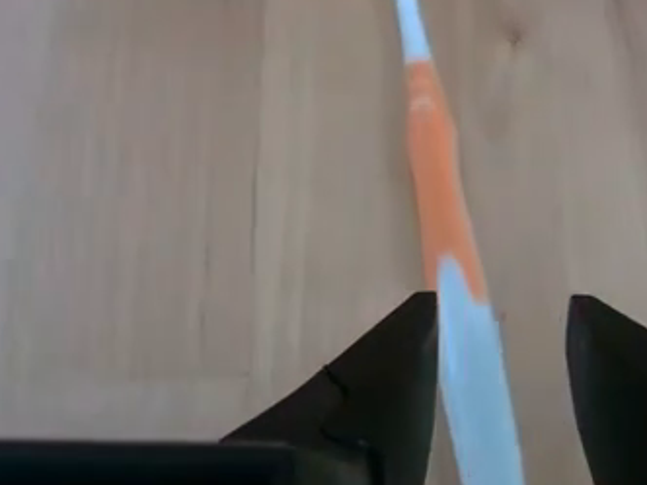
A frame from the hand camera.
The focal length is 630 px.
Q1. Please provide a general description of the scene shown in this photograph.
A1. A slender light blue and orange object, resembling a toothbrush handle, lies on a pale brown surface with a wood-like grain. Two dark gripper fingers extend into the lower part of the view, one on either side of the object. The image is somewhat blurry.

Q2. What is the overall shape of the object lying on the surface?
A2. Long, narrow and slightly curved

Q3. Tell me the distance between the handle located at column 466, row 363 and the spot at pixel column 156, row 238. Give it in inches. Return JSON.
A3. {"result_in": 2.8}

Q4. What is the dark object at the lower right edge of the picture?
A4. It is one of the fingers of the gripper.

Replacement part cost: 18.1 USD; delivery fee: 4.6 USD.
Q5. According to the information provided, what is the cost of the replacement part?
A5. 18.1 USD

